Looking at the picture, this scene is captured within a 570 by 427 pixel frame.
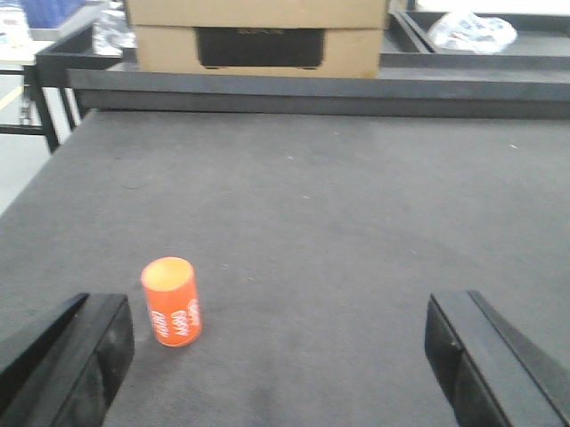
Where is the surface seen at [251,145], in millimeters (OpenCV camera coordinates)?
(-40, -84, 773)

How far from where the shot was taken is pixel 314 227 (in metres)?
0.590

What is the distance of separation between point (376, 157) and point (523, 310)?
0.339 meters

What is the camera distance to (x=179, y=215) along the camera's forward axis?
1.998 ft

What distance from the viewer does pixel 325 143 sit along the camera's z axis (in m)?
0.782

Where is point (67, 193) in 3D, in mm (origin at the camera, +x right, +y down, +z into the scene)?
(-307, 0, 656)

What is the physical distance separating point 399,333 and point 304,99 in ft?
1.721

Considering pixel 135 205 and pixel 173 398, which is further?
pixel 135 205

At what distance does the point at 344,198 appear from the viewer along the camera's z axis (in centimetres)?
64.5

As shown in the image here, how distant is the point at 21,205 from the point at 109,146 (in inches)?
7.30

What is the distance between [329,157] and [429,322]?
2.109ft

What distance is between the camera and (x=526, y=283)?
20.25 inches

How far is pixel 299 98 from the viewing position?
2.809 ft

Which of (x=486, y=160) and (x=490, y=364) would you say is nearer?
(x=490, y=364)

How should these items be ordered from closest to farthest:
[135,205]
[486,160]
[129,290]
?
[129,290] < [135,205] < [486,160]

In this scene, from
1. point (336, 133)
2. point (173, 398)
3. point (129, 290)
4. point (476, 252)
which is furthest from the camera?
point (336, 133)

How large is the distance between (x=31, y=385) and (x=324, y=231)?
0.516 m

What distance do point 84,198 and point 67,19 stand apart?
1073mm

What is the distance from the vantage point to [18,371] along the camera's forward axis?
82 mm

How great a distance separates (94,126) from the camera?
83.8 centimetres

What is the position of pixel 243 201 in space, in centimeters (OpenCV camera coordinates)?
(-4.5, 1.2, 63.8)

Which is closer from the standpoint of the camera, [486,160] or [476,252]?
[476,252]

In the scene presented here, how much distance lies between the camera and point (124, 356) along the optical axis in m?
0.105
